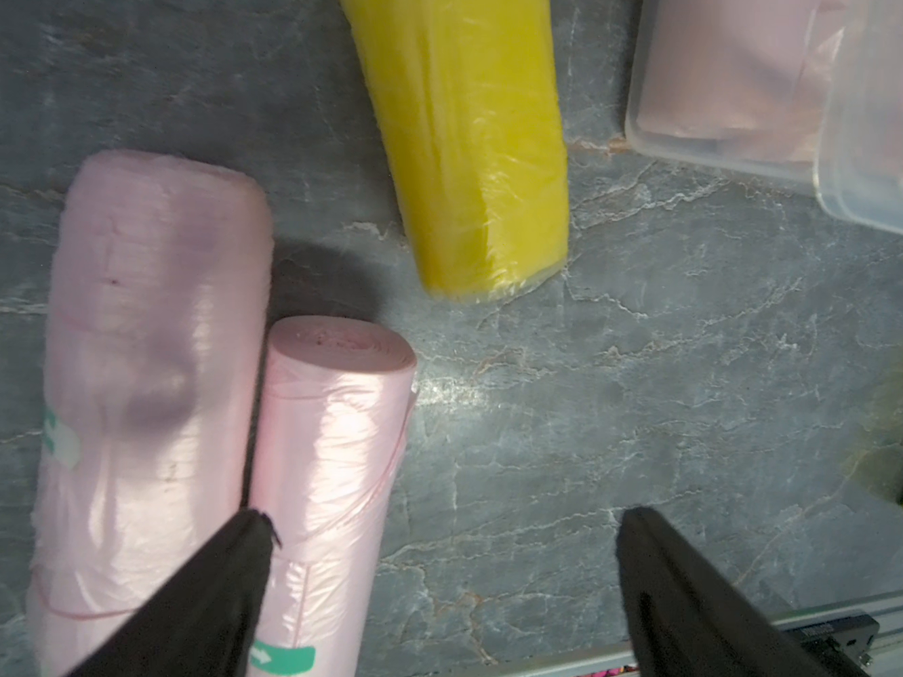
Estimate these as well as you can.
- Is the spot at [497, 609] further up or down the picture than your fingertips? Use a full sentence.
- The spot at [497, 609] is further down in the picture.
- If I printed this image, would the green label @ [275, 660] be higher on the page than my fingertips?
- No.
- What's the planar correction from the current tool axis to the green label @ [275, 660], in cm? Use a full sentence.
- The alignment correction needed for the green label @ [275, 660] in the gripper's frame is 5.2 centimetres left and 8.2 centimetres down.
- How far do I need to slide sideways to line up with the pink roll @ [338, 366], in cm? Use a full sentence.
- The off-center distance of the pink roll @ [338, 366] from the gripper centerline is 2.8 centimetres left.
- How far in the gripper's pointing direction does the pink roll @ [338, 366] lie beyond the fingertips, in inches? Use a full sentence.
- In the gripper's forward direction, the gap from the tips to the pink roll @ [338, 366] measures 1.7 inches.
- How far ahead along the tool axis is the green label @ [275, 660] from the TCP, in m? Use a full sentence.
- Depth-wise, along the approach, the green label @ [275, 660] lies in front of the fingers by 0.016 metres.
